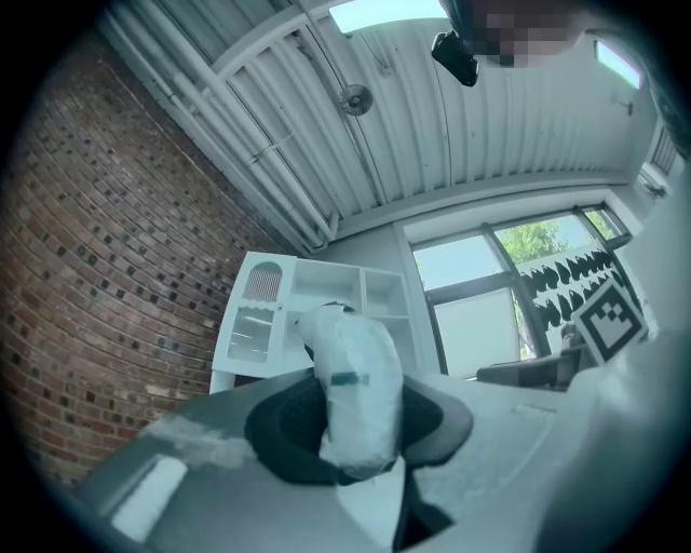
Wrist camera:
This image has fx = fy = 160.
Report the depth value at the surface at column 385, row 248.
About 1.50 m
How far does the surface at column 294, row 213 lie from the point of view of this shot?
About 1.30 m
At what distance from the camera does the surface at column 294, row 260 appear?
About 0.89 m
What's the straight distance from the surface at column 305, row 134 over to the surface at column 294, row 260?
About 1.11 m
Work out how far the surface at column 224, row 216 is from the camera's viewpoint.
About 0.96 m
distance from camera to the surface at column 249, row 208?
About 1.20 m
